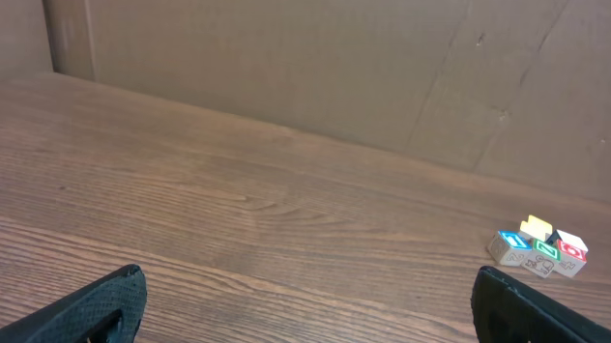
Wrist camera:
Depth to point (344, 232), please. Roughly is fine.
38 centimetres.
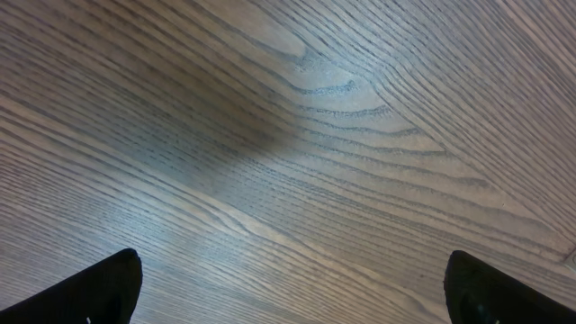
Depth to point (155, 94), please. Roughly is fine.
18 centimetres.
